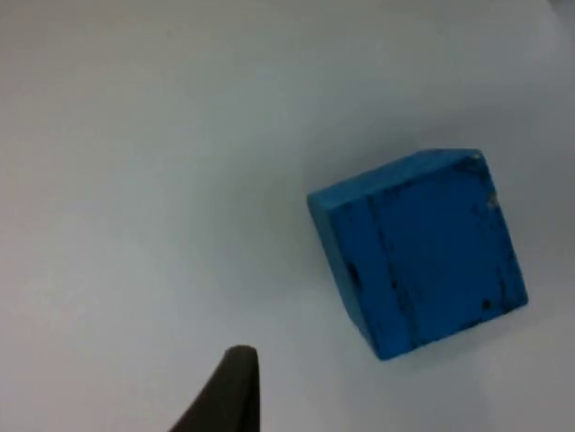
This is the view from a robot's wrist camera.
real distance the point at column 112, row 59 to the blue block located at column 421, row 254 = 12.4cm
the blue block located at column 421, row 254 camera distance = 16.5cm
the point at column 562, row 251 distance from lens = 22.4cm
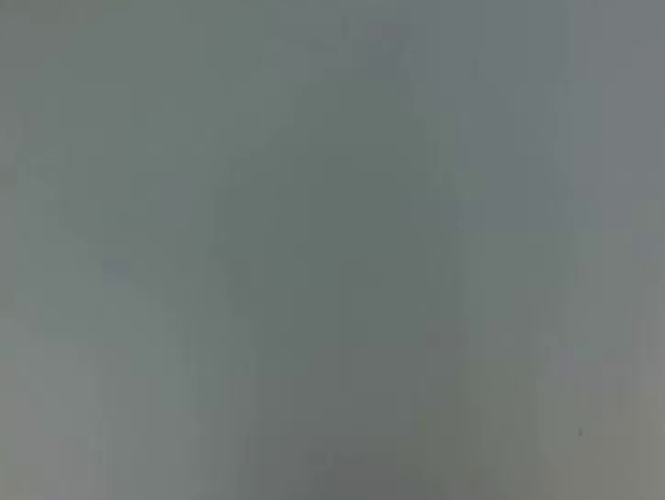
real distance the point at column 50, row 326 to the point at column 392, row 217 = 13.9cm
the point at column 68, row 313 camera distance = 42.2cm
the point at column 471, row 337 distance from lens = 42.3cm
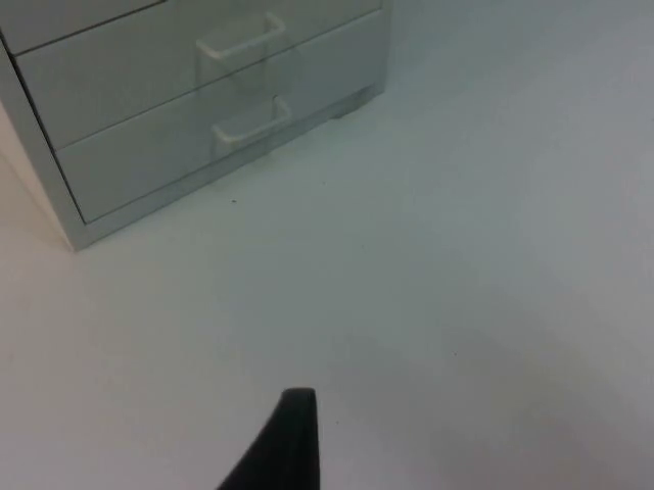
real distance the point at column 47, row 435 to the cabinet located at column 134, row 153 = 21.4cm
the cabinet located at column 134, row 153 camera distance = 49.0cm
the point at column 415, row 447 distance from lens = 40.8cm
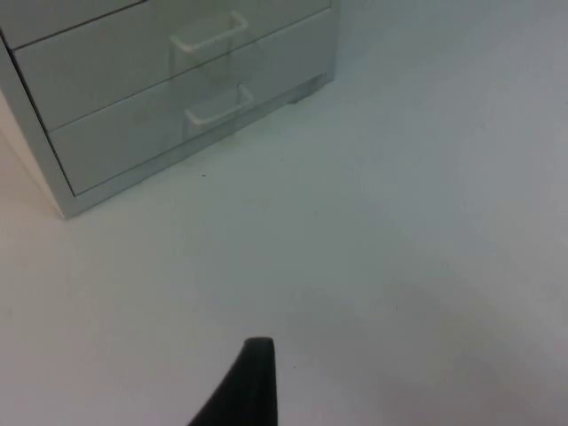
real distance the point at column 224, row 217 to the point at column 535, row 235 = 28.9cm
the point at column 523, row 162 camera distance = 56.8cm
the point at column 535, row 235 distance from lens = 50.5cm
